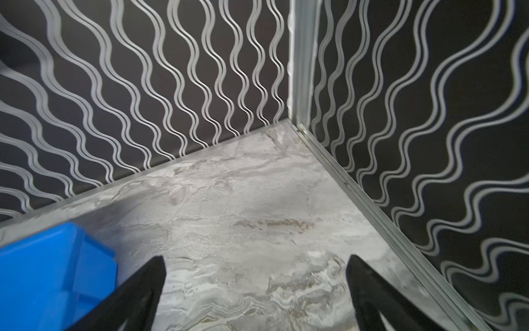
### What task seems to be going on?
Unclear, perhaps reaching toward a surface

### In the end effector's frame, what's the up/down move from the current aim to the bin @ (43, 266)? I need it in cm.
Move 9.3 cm down.

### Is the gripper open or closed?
The gripper is open.

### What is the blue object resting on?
The blue object is on the marbled grey surface.

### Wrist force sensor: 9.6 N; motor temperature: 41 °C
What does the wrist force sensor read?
The wrist force sensor reads 9.6 N.

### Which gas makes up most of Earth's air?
Nitrogen makes up most of Earth's air.

